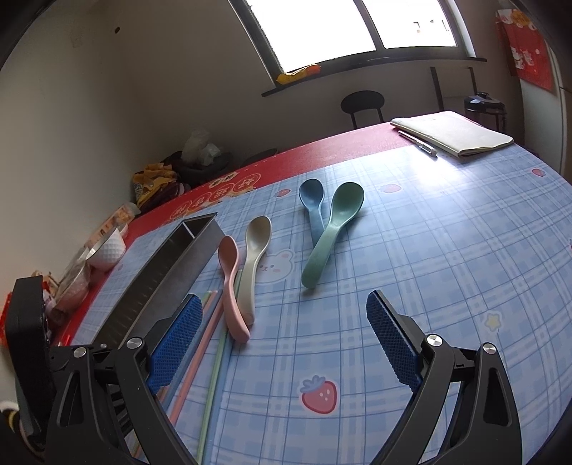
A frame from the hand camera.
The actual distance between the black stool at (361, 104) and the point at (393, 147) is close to 33.0 inches.
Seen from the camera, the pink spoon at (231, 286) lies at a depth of 8.3 inches.
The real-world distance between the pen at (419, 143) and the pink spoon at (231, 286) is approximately 15.0 inches.
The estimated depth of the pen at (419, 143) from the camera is 12.3 inches.
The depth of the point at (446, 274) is 5.6 inches.
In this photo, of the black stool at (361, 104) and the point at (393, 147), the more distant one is the black stool at (361, 104).
